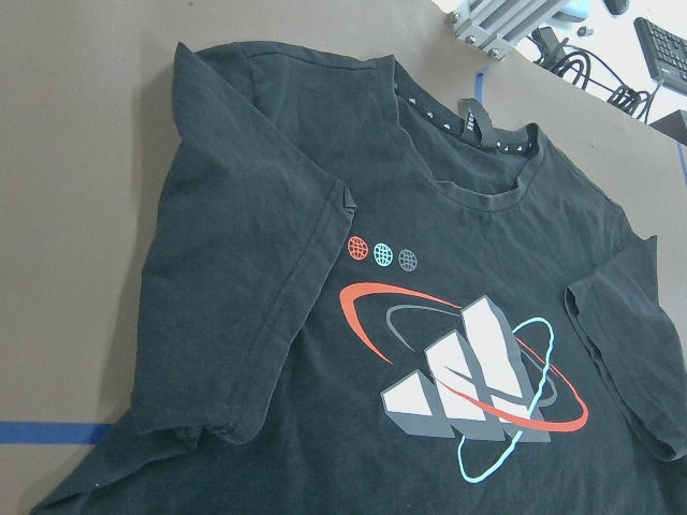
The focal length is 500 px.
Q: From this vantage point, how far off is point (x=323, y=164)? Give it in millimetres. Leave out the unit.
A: 367
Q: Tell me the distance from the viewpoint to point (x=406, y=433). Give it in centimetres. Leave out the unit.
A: 33.9
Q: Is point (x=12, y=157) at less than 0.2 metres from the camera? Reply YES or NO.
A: NO.
